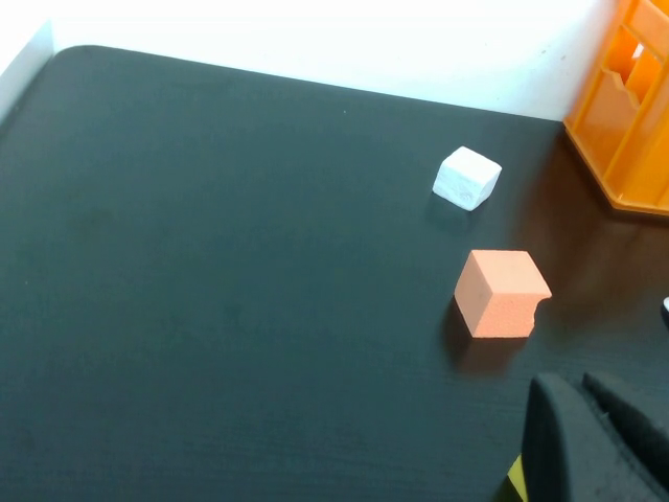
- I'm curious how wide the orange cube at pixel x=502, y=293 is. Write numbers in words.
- six centimetres
